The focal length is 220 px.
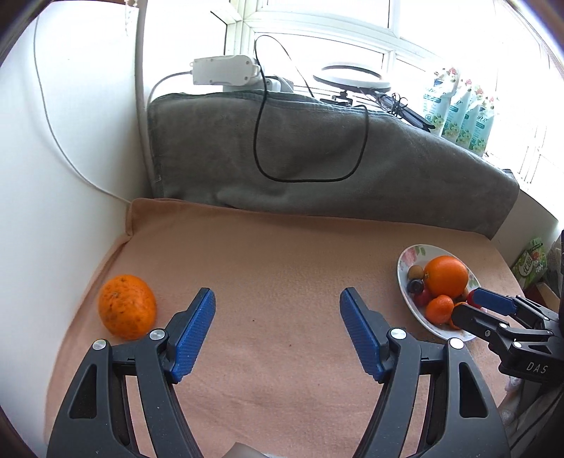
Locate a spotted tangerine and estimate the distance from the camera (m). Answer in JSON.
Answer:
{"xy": [127, 311], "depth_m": 0.163}

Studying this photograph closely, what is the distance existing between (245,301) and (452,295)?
27.5cm

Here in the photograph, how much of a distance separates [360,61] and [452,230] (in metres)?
0.916

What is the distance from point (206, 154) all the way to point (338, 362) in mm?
333

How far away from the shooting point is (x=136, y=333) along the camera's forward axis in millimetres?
167

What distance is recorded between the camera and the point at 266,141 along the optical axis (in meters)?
0.279

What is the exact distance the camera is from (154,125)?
0.273m

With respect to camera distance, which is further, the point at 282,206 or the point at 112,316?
the point at 282,206

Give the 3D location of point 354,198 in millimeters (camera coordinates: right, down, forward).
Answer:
(117, -55, 313)

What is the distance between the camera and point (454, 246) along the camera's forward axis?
1.110 ft

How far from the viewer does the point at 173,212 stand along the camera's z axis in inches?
12.90

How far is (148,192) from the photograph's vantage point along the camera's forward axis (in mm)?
348

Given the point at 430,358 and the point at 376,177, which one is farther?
the point at 376,177

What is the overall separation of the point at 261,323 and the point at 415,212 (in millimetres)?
330

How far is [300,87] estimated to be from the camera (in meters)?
0.849

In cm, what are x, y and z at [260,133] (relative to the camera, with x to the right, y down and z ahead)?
(-2.3, -13.7, 27.1)

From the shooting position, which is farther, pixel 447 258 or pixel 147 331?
pixel 447 258

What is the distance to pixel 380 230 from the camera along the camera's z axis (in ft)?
1.149
